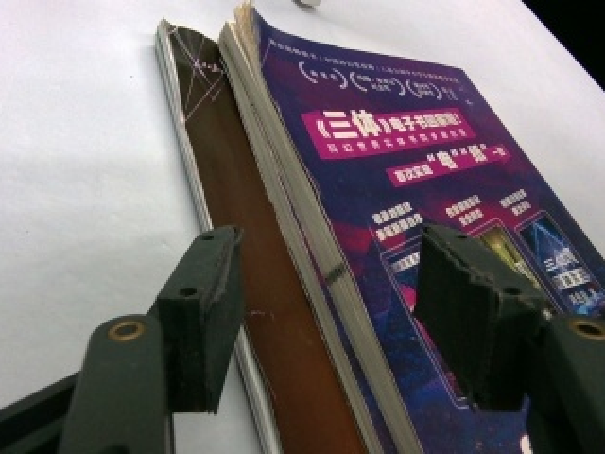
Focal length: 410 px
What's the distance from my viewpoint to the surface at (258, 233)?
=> That's 0.153m.
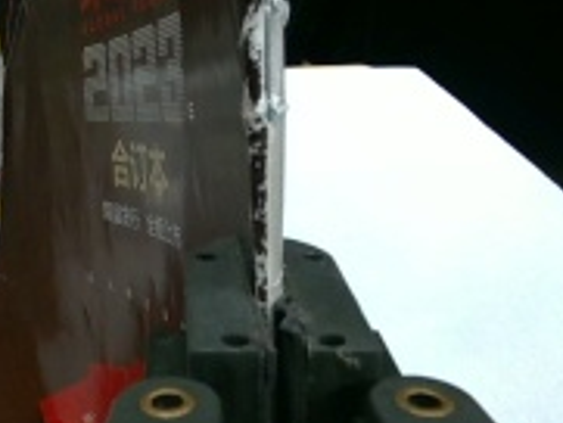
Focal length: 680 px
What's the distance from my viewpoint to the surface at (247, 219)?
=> That's 0.095m.
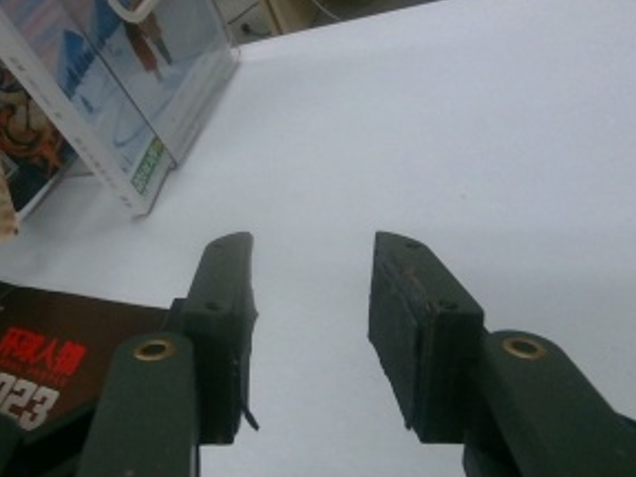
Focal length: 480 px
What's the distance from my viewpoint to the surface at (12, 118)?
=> That's 0.356m.
